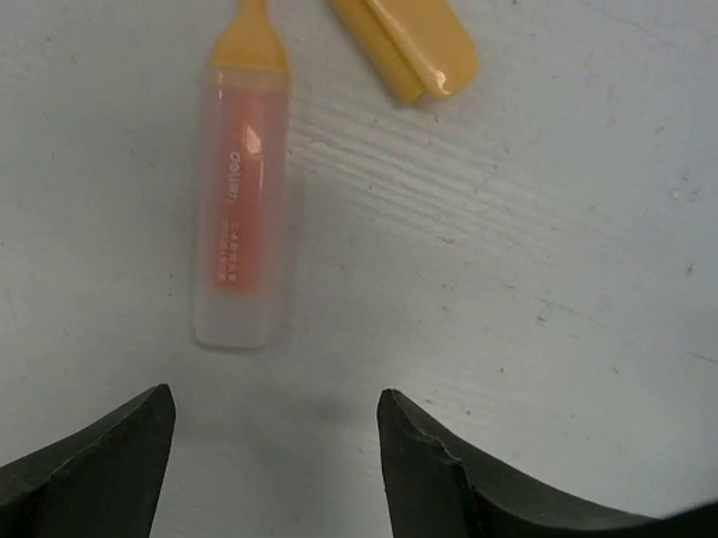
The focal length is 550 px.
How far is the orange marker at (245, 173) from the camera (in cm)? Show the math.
Actual span ≈ 2.3 cm
Opposite edges: (204, 171), (283, 175)
Apparent span = √((283 - 204)² + (175 - 171)²) = 79 px
Distance from the camera = focal length · actual span / apparent span = 550 · 2.3 / 79 = 16.0 cm
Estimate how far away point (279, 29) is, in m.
0.153
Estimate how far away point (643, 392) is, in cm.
18.0
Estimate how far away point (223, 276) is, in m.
0.158
